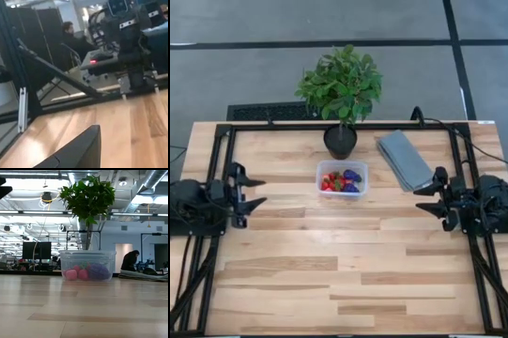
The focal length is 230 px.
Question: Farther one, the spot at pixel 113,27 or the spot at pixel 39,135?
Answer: Comparing the spot at pixel 113,27 with the spot at pixel 39,135, the object at greater depth is the spot at pixel 39,135.

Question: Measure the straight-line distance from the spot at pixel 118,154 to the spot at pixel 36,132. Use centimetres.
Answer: The segment joining the spot at pixel 118,154 and the spot at pixel 36,132 has a length of 31.7 centimeters.

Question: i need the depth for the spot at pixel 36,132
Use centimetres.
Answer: The spot at pixel 36,132 sits 69.7 centimeters from the camera.

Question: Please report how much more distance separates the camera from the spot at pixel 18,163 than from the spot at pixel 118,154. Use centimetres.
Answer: Depth-wise, the spot at pixel 18,163 exceeds the spot at pixel 118,154 by 9.2 centimeters.

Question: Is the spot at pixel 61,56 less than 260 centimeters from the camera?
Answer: Nope.

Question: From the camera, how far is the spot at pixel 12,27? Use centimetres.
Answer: Seen from the camera, the spot at pixel 12,27 lies at a depth of 77.2 centimeters.

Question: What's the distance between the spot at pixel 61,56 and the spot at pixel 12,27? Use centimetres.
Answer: The spot at pixel 61,56 and the spot at pixel 12,27 sit about 402.6 centimeters from each other.

